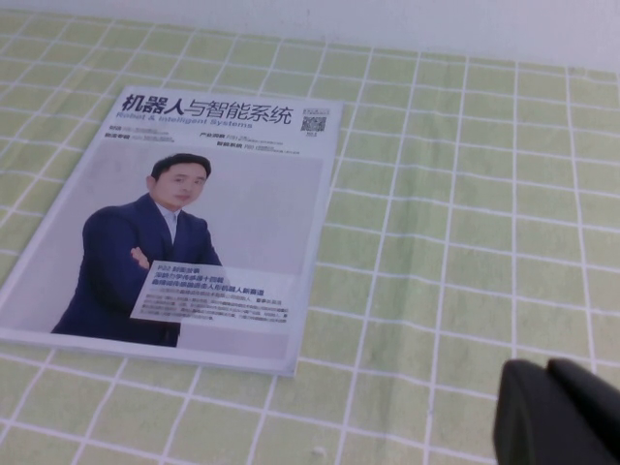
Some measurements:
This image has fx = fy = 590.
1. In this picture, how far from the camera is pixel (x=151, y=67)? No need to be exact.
23 in
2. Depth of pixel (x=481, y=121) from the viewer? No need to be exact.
21 in
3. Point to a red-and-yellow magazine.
red-and-yellow magazine not found
